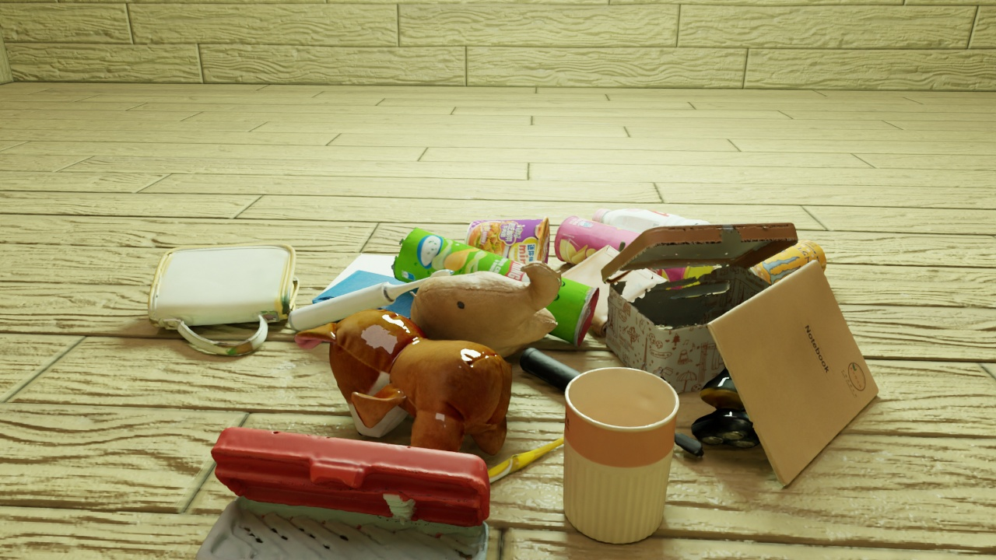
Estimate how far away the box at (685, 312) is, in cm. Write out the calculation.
Edges: (608, 347), (792, 224)
Actual span ≈ 23.6 cm
Span in the image = √((792 - 608)² + (347 - 224)²) = 221 px
Focal length ≈ 710 px
Distance = focal length · actual span / span in the image = 710 · 23.6 / 221 = 75.8 cm
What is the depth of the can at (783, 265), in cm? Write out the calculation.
Edges: (749, 271), (823, 249)
Actual span ≈ 10.1 cm
Span in the image = √((823 - 749)² + (271 - 249)²) = 77 px
Distance = focal length · actual span / span in the image = 710 · 10.1 / 77 = 93.1 cm
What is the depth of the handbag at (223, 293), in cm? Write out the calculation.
Edges: (148, 296), (296, 296)
Actual span ≈ 17.7 cm
Span in the image = 296 - 148 = 148 px
Distance = focal length · actual span / span in the image = 710 · 17.7 / 148 = 84.9 cm
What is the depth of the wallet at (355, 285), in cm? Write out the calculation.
Edges: (312, 300), (410, 315)
Actual span ≈ 12.0 cm
Span in the image = √((410 - 312)² + (315 - 300)²) = 99 px
Distance = focal length · actual span / span in the image = 710 · 12.0 / 99 = 86.1 cm
